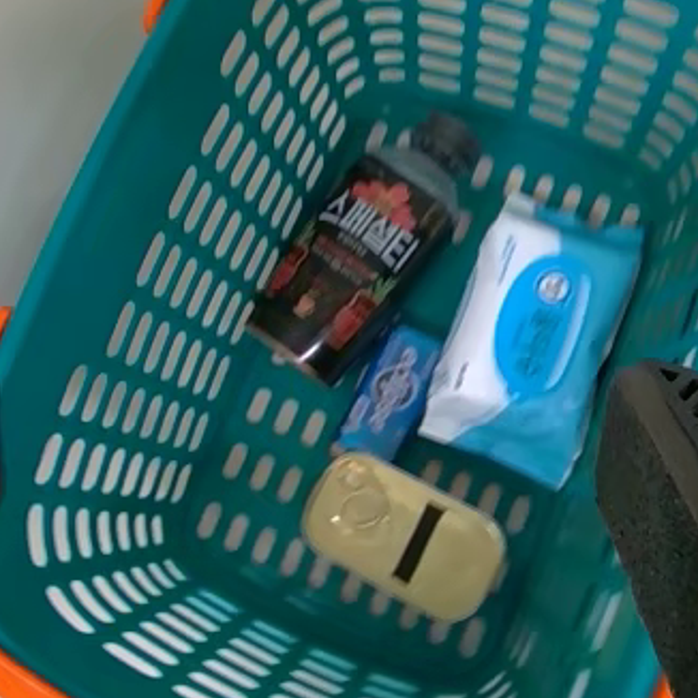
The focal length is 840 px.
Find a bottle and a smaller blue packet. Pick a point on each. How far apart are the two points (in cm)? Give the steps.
Bottle: at (341, 275), depth ≈ 44.4 cm
Smaller blue packet: at (388, 403), depth ≈ 46.8 cm
Offset across the image ≈ 7.5 cm
Depth offset = 46.8 - 44.4 = 2.4 cm
Distance = √(offset across the image² + depth offset²) = √(7.5² + 2.4²) = 7.9 cm
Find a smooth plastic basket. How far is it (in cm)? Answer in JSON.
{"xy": [649, 65], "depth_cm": 40.7}
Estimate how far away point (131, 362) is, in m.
0.388
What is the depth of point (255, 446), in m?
0.496
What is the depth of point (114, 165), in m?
0.327
